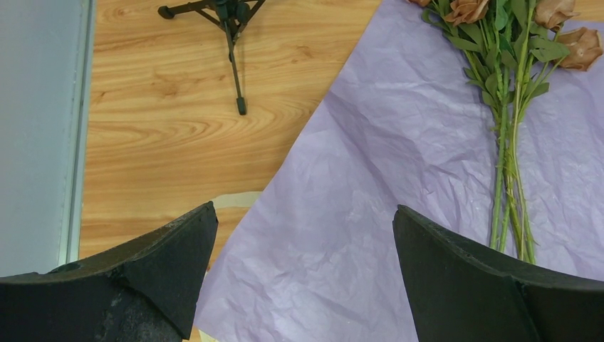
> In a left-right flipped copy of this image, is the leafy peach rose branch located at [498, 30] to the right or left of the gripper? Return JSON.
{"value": "left"}
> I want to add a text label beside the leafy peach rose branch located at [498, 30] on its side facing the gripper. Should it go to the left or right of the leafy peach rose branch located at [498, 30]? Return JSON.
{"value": "left"}
